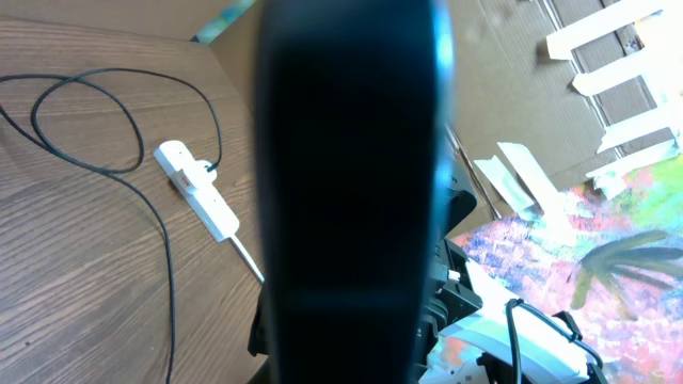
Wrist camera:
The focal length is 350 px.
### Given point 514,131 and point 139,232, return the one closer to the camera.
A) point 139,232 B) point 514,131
A

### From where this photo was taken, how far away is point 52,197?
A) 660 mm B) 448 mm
B

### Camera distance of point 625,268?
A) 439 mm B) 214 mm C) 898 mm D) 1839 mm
C

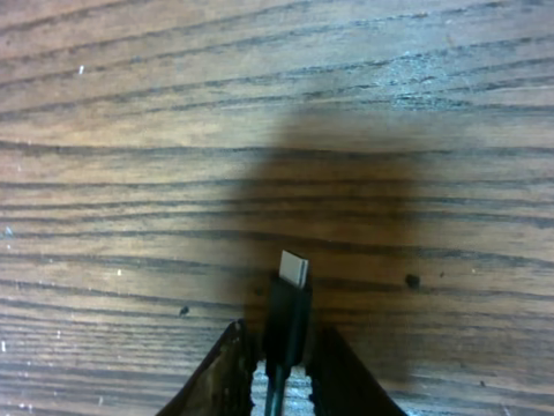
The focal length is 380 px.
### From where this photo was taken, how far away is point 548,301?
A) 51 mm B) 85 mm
B

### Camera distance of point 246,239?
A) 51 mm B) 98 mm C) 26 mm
B

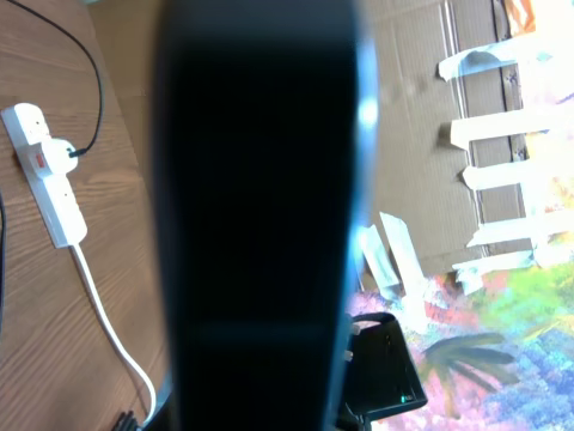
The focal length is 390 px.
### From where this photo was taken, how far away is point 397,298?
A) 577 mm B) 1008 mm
B

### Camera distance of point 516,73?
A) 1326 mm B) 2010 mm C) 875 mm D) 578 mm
C

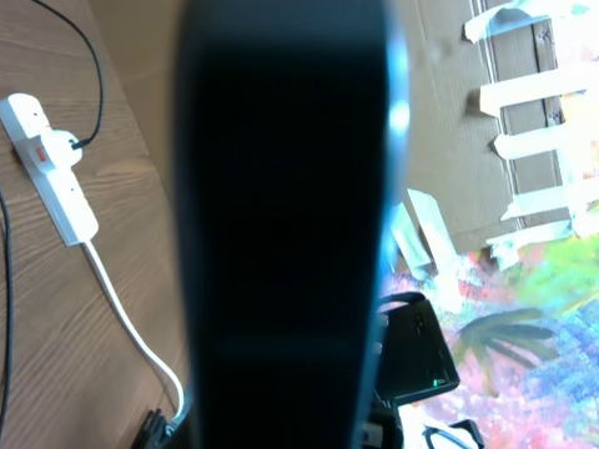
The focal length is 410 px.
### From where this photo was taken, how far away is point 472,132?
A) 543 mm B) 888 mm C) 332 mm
B

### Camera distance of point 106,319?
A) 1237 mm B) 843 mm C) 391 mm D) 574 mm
D

